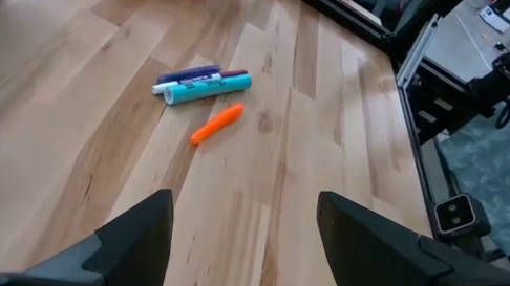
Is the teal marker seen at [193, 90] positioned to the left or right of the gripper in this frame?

Left.

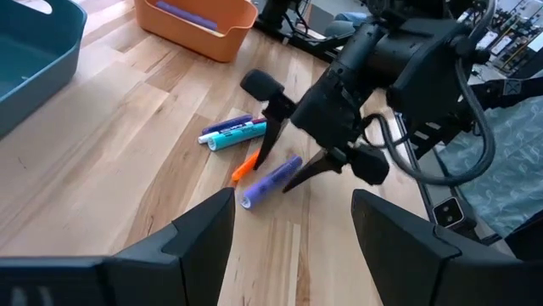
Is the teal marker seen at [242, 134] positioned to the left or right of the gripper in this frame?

Left.

